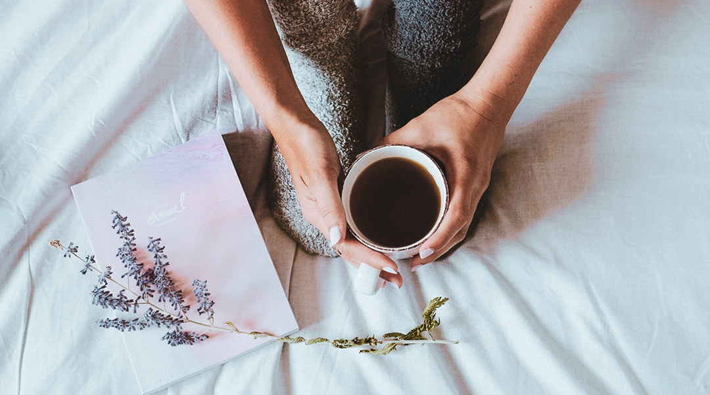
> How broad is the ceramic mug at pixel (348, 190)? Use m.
0.084 m
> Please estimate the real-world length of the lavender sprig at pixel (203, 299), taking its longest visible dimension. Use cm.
It's about 37.8 cm long.
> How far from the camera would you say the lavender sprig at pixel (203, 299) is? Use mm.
About 500 mm from the camera.
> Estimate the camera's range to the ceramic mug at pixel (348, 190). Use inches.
Approximately 17.5 in.
